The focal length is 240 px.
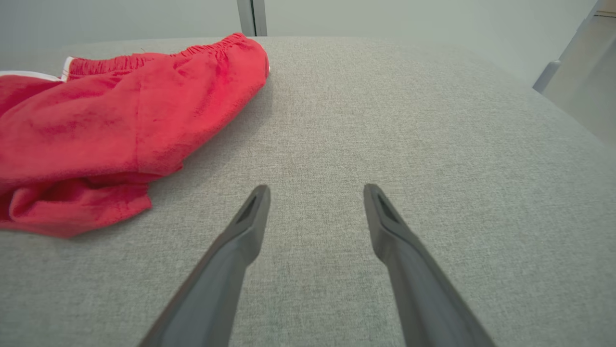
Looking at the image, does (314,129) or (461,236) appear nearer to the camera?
(461,236)

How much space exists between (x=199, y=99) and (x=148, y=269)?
0.116 meters

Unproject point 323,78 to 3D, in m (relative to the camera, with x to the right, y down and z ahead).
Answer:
(0.019, -0.110, 0.275)

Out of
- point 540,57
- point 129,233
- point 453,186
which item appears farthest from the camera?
point 540,57

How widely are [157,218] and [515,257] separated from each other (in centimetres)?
23.8

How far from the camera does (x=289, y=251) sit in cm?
14.8

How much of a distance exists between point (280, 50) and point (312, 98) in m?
0.137

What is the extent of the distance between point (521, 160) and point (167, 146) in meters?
0.281

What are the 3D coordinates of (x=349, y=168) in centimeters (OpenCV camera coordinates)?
(3.3, -0.3, 18.7)

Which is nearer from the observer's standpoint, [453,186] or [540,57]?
[453,186]

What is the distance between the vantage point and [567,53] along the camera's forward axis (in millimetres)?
725

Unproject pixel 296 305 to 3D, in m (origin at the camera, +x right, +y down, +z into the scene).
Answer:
(-0.006, 0.075, 0.133)

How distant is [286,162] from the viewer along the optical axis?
0.188m

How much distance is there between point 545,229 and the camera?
164mm

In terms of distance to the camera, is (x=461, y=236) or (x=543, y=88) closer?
(x=461, y=236)

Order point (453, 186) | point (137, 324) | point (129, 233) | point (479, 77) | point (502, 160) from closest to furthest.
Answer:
point (137, 324), point (129, 233), point (453, 186), point (502, 160), point (479, 77)

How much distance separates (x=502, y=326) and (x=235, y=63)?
0.263m

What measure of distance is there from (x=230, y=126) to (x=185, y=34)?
2.234 feet

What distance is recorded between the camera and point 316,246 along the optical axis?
150mm

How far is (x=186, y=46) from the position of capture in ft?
1.108

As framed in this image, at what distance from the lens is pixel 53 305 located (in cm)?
12.5

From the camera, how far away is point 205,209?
16.0cm

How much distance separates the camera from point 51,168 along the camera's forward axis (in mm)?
121
